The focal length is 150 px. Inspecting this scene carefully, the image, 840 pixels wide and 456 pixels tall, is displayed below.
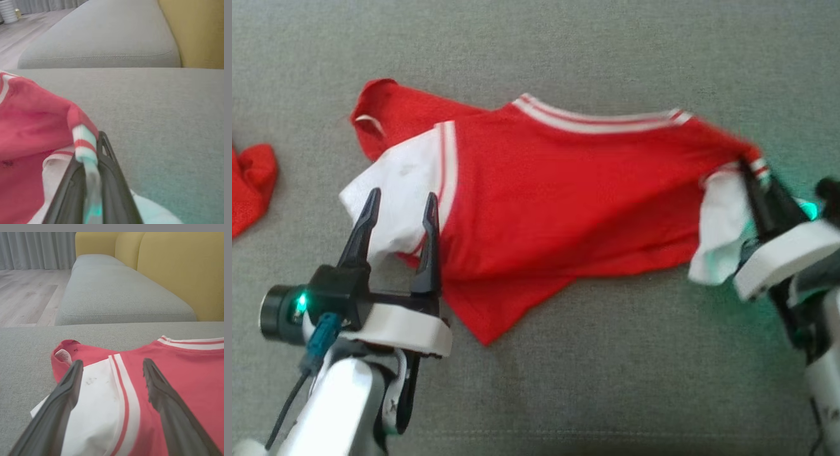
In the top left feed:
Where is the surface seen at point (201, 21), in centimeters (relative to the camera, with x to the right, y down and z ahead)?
(22.0, -22.3, 41.8)

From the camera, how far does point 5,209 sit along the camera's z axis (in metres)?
0.110

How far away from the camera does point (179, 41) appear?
565mm

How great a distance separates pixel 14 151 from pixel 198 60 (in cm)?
47.8

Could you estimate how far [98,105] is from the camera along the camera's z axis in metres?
0.217

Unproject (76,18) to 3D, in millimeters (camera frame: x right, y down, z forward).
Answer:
(-163, -430, 721)

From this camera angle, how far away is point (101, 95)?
236mm

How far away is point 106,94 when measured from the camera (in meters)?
0.238

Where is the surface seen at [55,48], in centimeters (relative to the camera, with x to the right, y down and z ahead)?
(-19.1, -21.4, 50.8)

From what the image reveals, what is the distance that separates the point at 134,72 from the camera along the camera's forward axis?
30.1 centimetres

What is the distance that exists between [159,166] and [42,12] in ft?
13.541

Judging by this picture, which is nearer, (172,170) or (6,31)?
(172,170)

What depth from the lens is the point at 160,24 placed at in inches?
24.50

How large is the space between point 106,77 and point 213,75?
18.2cm

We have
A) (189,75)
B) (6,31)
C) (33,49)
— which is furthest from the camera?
(6,31)

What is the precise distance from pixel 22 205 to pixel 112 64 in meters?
0.426

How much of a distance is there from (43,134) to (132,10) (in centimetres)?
80.4

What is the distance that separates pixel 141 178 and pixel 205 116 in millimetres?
116

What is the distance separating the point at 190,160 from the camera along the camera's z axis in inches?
5.99

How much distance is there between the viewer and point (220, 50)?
38.9cm

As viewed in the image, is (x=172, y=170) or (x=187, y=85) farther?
(x=187, y=85)

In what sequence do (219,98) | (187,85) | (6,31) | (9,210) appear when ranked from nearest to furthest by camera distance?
(9,210) → (219,98) → (187,85) → (6,31)
